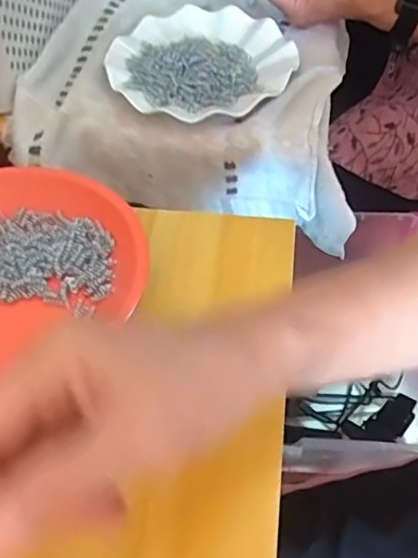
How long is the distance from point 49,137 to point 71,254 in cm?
18.7

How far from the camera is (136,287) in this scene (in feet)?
1.200

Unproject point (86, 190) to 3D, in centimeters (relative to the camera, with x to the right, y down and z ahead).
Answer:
(-9.0, -6.4, 42.4)

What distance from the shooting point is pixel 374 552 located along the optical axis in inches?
15.36

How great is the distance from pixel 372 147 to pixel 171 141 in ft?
0.857

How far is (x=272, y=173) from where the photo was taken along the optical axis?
54.8 centimetres

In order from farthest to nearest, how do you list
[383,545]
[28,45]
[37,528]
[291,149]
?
[28,45] > [291,149] > [383,545] > [37,528]

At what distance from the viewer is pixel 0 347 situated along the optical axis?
0.370 metres

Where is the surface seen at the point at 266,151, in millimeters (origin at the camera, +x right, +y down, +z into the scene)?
(55, -119, 533)

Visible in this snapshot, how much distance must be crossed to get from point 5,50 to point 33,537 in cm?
48.6

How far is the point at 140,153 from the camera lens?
1.808 feet

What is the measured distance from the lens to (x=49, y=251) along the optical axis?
40.4cm

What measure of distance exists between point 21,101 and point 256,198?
24.0cm

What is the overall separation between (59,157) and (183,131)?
0.128 metres

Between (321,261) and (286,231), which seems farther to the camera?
(321,261)

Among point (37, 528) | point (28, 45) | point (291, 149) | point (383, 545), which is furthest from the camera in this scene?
point (28, 45)

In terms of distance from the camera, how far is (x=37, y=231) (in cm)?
42.2

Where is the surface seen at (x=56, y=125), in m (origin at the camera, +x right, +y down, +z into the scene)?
(-0.141, -0.141, 0.541)

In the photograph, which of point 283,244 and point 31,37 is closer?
point 283,244

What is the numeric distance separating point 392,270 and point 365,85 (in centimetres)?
63.4

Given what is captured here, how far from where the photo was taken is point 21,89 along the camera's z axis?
55.1cm

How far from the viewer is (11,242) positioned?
1.358ft
